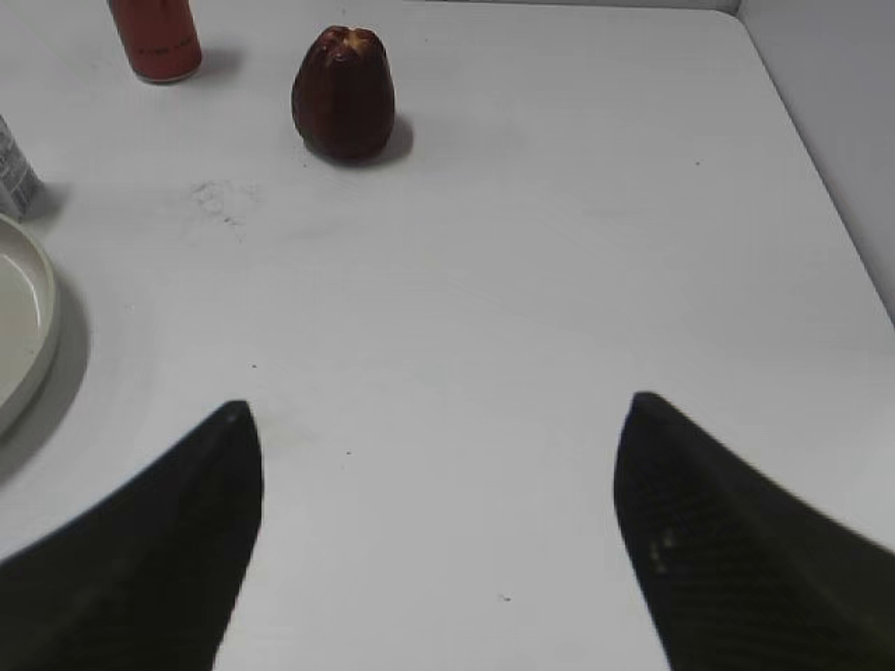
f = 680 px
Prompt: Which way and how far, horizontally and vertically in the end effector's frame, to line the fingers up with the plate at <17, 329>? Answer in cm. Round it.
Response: left 22 centimetres / down 9 centimetres

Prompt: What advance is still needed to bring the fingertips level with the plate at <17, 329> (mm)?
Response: roughly 238 millimetres

